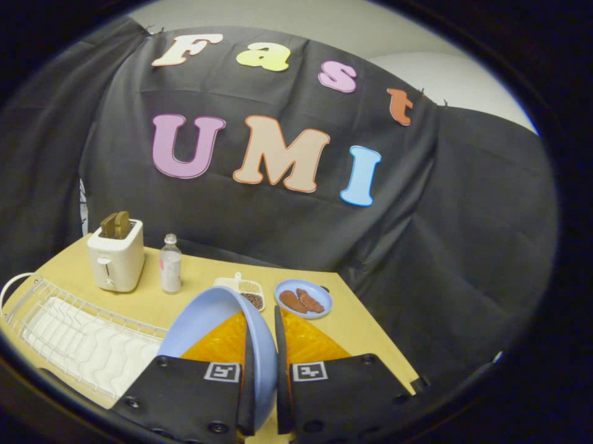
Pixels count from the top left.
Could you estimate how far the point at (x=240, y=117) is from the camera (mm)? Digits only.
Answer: 711
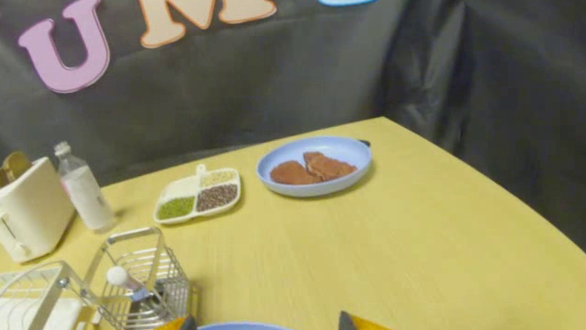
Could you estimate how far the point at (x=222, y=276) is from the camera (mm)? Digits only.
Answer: 349
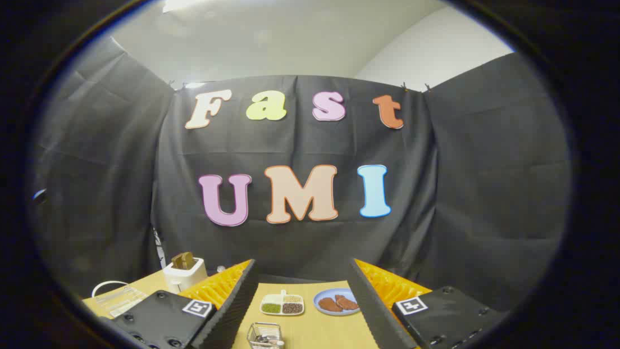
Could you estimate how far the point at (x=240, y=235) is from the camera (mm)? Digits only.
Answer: 873
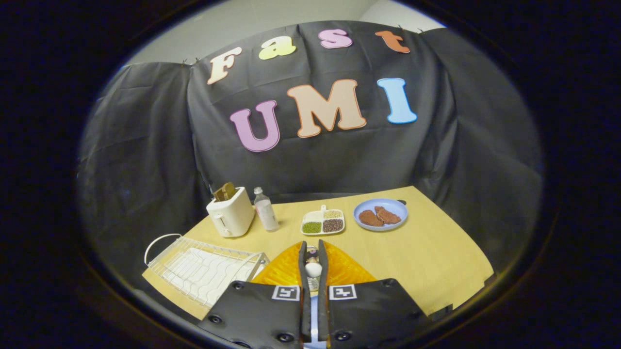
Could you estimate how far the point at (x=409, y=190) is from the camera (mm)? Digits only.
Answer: 664
